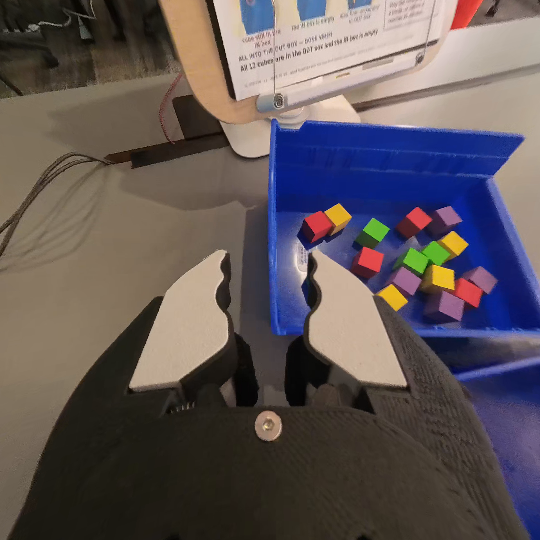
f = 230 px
Q1. Quick one: depth of the surface at <49, 464>? (in metres)
A1. 0.047

Q2. What's the distance to the surface at <191, 330> from the camera position? (in metres)
A2. 0.077

Q3. What depth does the camera see the surface at <539, 446> at? (in metres)
A3. 0.231

Q4. Tell me whether the surface at <94, 277> is closer to the camera than the surface at <322, 316>. (Y/N)
A4. N

Q5. What's the camera depth reading for the surface at <507, 486>? (in metres)
A5. 0.218

Q6. distance from camera to the surface at <292, 324>? (in metres)
A6. 0.253

